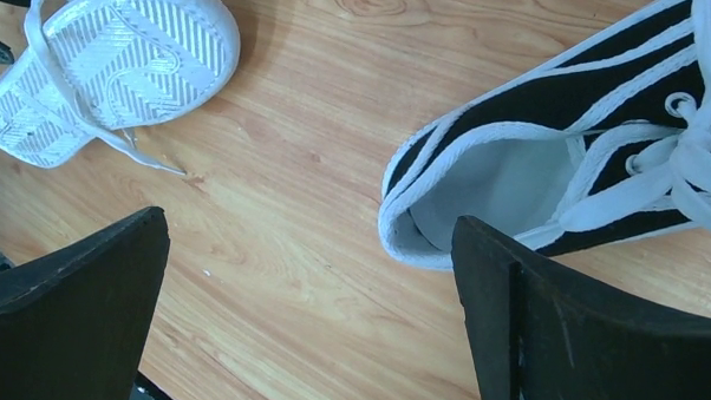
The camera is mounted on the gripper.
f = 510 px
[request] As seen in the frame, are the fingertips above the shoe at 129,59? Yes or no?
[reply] No.
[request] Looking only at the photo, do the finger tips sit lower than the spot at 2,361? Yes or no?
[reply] No.
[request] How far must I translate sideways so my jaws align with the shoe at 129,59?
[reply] Roughly 0.122m to the left for the shoe at 129,59.
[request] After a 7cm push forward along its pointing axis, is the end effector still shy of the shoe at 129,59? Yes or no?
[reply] yes
